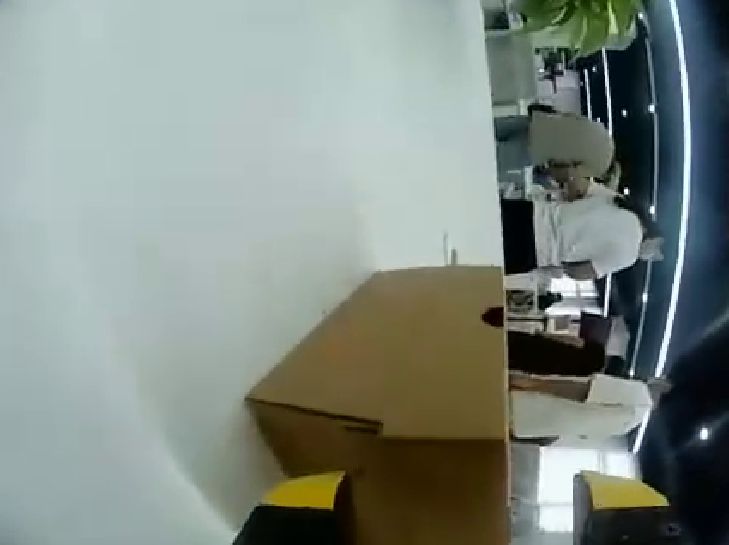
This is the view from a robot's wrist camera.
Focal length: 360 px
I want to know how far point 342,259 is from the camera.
I'd estimate 9 in.
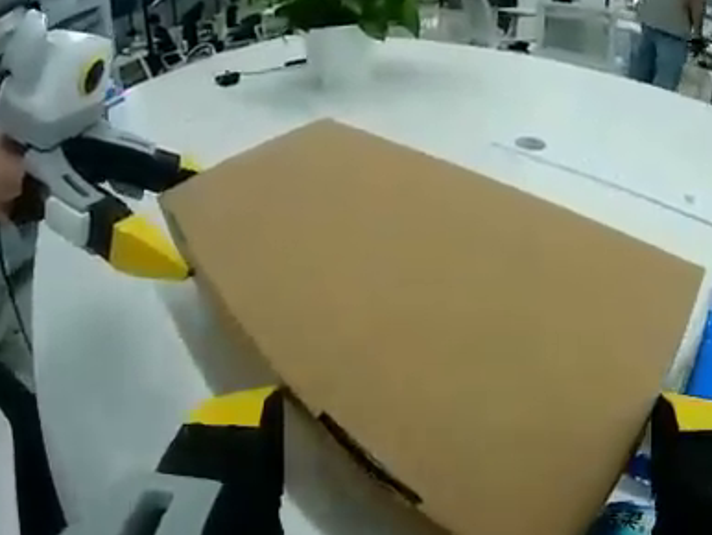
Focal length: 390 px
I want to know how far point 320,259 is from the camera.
I'd estimate 6 in.
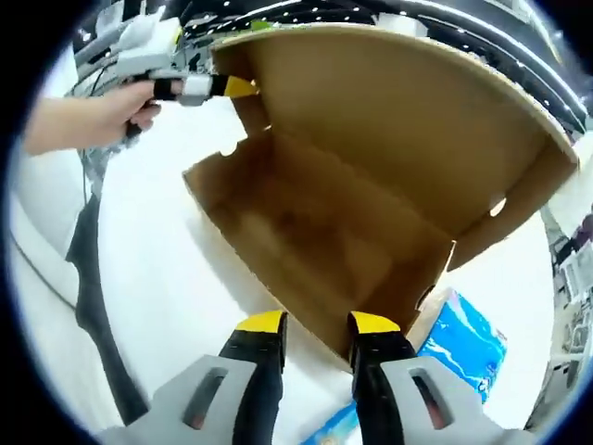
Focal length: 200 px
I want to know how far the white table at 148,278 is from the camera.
I'd estimate 8 in.
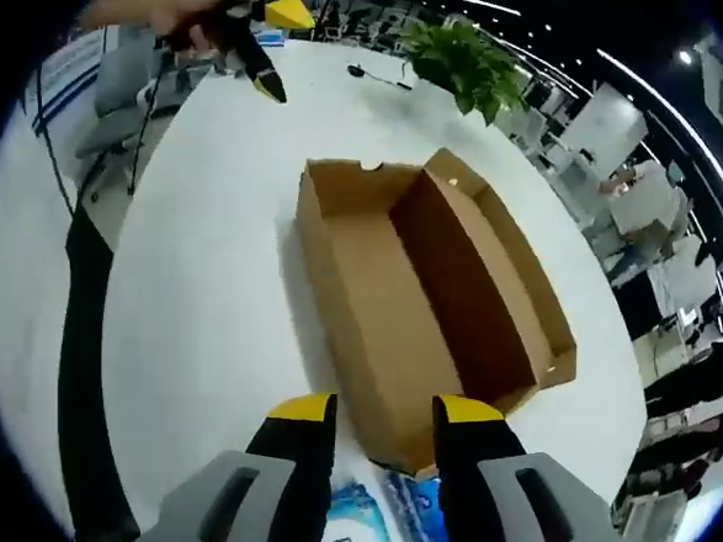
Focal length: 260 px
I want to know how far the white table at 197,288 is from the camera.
I'd estimate 9 in.
